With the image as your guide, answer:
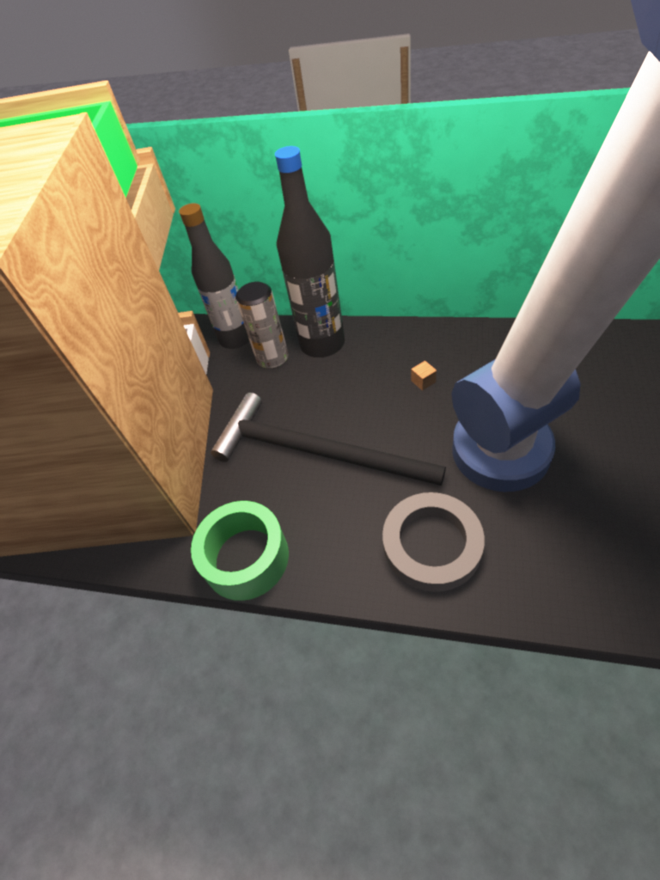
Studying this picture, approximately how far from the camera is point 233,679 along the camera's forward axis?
1.356 metres

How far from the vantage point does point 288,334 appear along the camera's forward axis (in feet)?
2.848

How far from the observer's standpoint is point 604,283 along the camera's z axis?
0.372m

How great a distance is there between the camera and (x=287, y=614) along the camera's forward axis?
0.591 m

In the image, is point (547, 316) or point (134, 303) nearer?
point (547, 316)

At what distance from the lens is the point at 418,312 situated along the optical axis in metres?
1.125

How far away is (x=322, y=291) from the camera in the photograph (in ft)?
2.388

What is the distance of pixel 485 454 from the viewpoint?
2.075 ft

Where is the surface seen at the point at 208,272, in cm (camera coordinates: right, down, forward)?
(-17.9, -24.6, 74.9)

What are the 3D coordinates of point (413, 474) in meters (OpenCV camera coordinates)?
(0.106, 0.044, 0.648)

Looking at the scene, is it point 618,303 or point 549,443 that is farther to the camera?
point 549,443

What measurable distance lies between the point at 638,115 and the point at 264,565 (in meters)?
0.493

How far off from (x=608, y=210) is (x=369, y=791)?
4.185ft

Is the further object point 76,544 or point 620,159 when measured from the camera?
point 76,544

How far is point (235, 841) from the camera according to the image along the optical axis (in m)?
1.147

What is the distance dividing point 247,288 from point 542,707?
1177 millimetres

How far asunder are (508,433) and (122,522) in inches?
18.10
